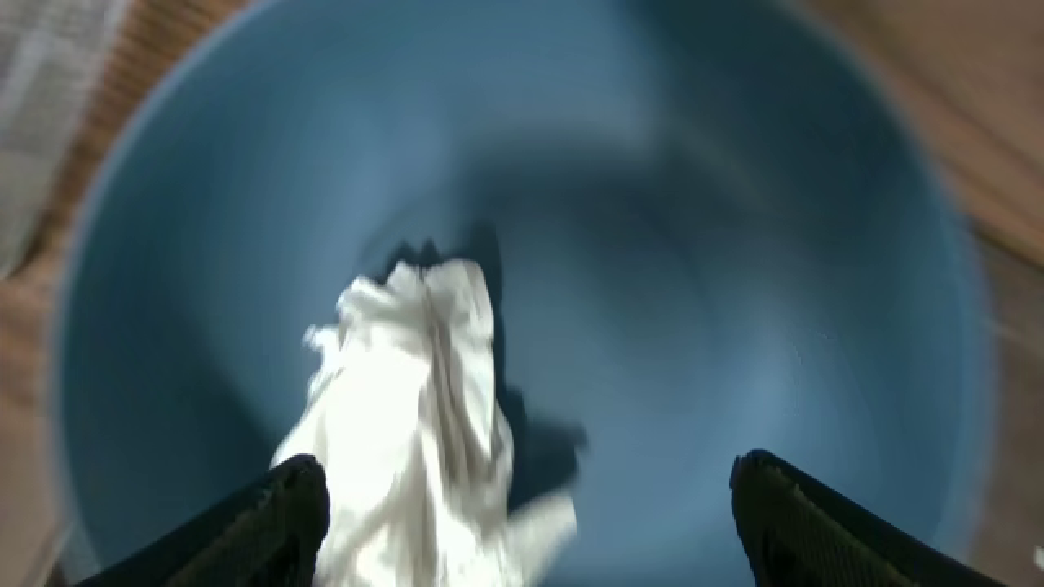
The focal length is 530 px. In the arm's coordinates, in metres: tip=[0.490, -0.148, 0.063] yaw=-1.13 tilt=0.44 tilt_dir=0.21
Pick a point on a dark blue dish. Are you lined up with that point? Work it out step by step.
Dark blue dish: pixel (643, 149)
Spot straight below the gripper: (503, 413)
Offset right in the picture ~ 0.042 m
Offset up in the picture ~ 0.074 m
Picture right, in the arm's axes = (cos(yaw), sin(yaw)) = (cos(-1.13), sin(-1.13)) = (0.427, -0.904)
Picture up, in the arm's axes = (-sin(yaw), cos(yaw)) = (0.904, 0.427)
Move = offset right * picture right + offset up * picture up = 0.042 * (0.427, -0.904) + 0.074 * (0.904, 0.427) = (0.085, -0.006) m
Goal = tip + move = (0.490, -0.148) + (0.085, -0.006) = (0.575, -0.154) m
Length of the move = sqrt(0.085**2 + (-0.006)**2) = 0.085 m
Lined up (within 0.02 m)? 0.085 >= 0.02, so no
